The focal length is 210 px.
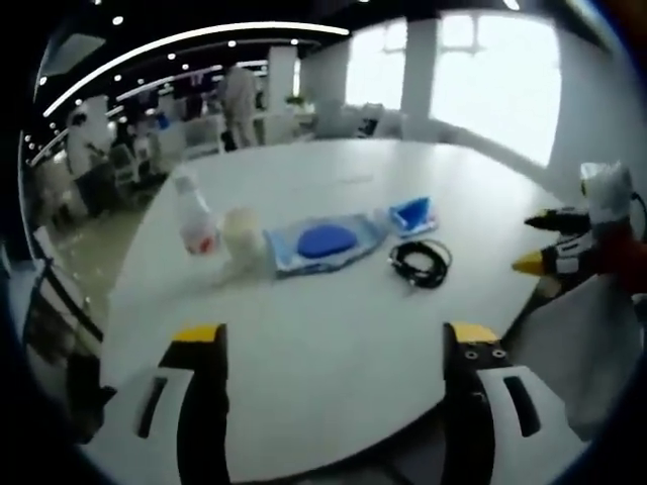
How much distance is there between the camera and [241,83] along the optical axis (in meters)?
1.859

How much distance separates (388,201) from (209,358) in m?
0.540

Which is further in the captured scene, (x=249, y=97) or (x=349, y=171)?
(x=249, y=97)

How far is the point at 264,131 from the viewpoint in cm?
267.6

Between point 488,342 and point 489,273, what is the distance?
1.166ft

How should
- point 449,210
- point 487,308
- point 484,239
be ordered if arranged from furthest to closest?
point 449,210 > point 484,239 > point 487,308

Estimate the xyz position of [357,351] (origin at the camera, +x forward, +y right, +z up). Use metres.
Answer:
(0.231, 0.030, -0.135)

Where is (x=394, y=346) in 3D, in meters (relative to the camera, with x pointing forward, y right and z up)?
(0.235, 0.078, -0.134)

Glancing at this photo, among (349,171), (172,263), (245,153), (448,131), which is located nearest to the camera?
(172,263)

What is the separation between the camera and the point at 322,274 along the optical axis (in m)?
0.333

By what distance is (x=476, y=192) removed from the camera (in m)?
0.684

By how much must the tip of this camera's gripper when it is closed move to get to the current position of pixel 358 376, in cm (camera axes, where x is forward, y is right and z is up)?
(8.0, 3.2, -10.5)

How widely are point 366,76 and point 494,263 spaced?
4.143m

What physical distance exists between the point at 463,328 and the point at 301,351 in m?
0.193

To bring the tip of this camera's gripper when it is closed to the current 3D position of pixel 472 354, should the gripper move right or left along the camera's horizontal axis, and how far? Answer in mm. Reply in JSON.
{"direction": "right", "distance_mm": 65}

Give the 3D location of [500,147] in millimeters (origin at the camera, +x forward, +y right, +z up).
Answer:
(1681, 1886, 1020)

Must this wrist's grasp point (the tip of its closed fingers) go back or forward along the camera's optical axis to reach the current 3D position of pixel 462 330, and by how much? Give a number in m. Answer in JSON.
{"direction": "back", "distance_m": 0.035}

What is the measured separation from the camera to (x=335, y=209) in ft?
1.631

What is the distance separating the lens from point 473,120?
1896 mm

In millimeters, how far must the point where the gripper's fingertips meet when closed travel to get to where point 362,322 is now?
158

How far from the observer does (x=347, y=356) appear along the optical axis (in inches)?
8.88

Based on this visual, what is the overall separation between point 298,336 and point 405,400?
0.151 m

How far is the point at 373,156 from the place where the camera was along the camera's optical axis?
2.988 feet

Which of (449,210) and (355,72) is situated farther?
(355,72)

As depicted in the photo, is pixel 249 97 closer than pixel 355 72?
Yes

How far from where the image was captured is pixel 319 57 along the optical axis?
3933 mm

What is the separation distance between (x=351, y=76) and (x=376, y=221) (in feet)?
14.449
